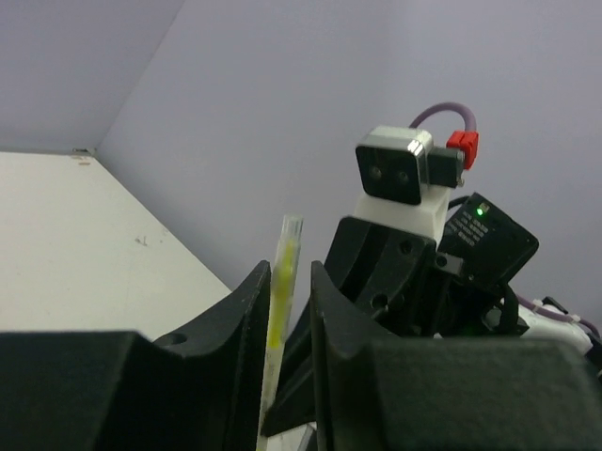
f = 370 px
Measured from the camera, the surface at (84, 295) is 20.0 inches away.
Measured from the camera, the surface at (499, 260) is 10.1 inches away.
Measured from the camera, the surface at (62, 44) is 24.2 inches away.
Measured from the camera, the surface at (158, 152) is 32.3 inches away.
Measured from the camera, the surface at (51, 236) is 21.7 inches away.
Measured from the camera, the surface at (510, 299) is 11.3 inches away.
